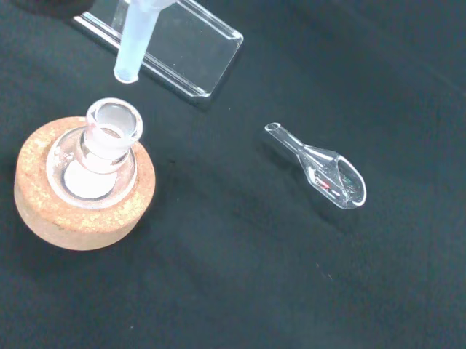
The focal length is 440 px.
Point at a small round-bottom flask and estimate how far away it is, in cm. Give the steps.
Location: (91, 160)
Endpoints: (73, 129), (132, 188)
Apparent size = sqrt((132 - 73)^2 + (188 - 129)^2) = 83 px
Real size ≈ 4.7 cm
Depth = focal length * real size / apparent size = 440 * 4.7 / 83 = 24.9 cm
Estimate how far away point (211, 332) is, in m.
0.29
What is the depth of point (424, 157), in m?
0.49
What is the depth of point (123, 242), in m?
0.29
